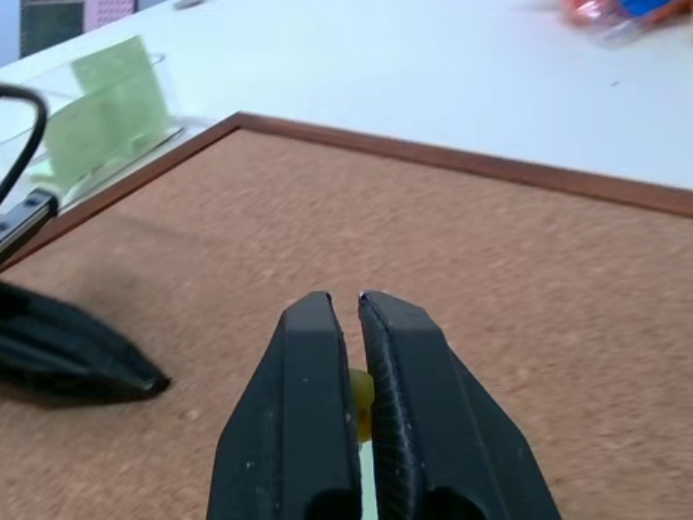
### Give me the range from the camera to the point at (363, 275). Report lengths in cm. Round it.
24 centimeters

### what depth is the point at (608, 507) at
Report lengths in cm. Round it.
15 centimeters

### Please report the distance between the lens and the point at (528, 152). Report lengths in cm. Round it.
30 centimeters

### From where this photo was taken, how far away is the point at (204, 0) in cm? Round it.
73 centimeters

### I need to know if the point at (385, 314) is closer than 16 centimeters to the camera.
yep

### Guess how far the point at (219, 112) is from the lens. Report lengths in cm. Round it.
41 centimeters

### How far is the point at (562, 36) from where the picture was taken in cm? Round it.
42 centimeters

